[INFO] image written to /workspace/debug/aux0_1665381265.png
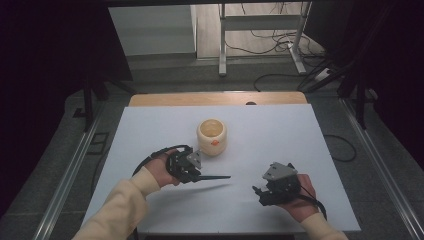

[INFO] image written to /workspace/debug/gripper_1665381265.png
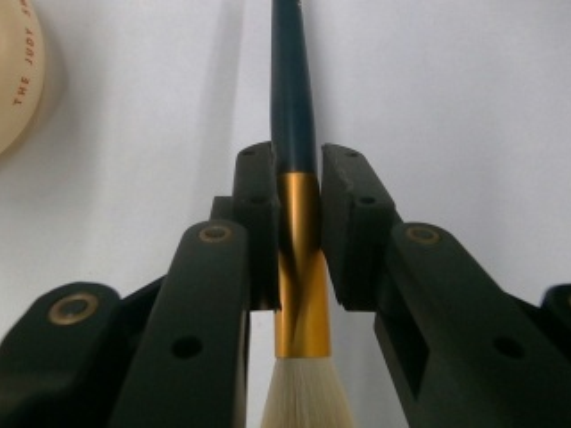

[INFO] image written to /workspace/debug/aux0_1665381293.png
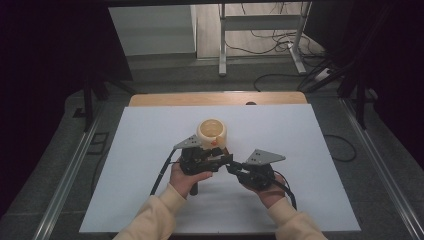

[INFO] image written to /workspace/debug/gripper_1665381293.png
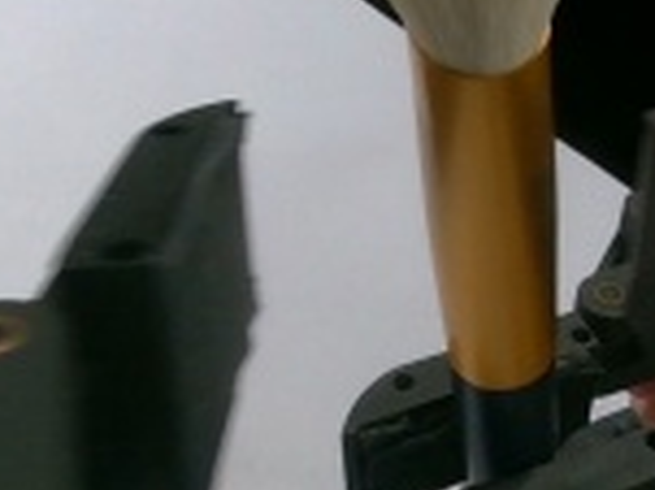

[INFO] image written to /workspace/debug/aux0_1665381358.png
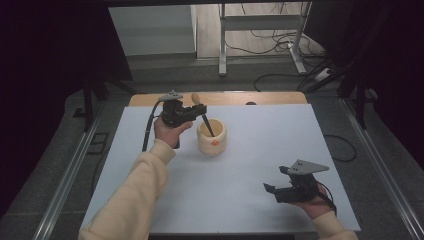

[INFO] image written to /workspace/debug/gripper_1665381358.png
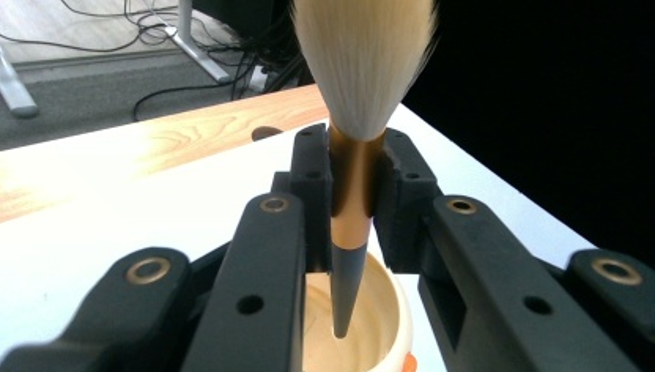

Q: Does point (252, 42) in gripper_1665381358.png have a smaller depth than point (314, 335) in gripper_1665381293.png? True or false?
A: false
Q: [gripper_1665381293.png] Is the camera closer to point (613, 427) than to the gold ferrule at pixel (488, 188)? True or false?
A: false
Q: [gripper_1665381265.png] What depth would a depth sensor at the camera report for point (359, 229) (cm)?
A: 8.3 cm
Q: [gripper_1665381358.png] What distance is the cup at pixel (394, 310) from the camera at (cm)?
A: 18.1 cm
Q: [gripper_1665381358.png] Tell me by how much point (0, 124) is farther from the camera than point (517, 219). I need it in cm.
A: 69.1 cm
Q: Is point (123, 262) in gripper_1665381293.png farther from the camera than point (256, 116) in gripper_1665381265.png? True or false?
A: false
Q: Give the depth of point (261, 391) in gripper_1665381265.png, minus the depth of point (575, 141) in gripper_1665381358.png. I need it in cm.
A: -72.0 cm
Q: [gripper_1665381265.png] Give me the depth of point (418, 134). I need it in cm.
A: 17.2 cm
